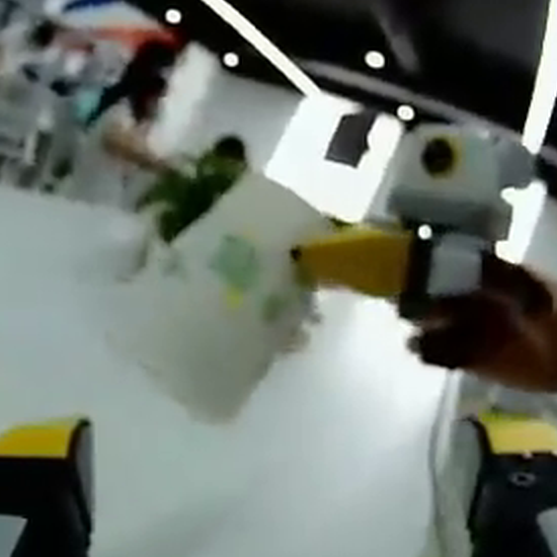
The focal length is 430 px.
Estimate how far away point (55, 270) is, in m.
0.71
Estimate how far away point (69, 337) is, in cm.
53.5
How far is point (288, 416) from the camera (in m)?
0.61
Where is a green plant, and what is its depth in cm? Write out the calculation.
Position in the image: (185, 195)
Edge pixels: (154, 219), (225, 158)
Apparent span = √((225 − 154)² + (219 − 158)²) = 94 px
Actual span ≈ 19.2 cm
Distance = focal length × actual span ÷ apparent span = 430 × 19.2 ÷ 94 = 87.8 cm
